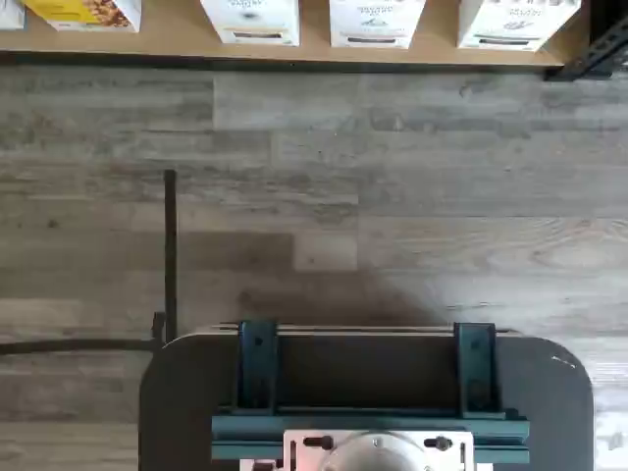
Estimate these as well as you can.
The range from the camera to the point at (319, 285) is 993 millimeters.
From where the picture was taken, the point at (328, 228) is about 993 millimeters away.
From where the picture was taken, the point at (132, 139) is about 1002 millimeters away.
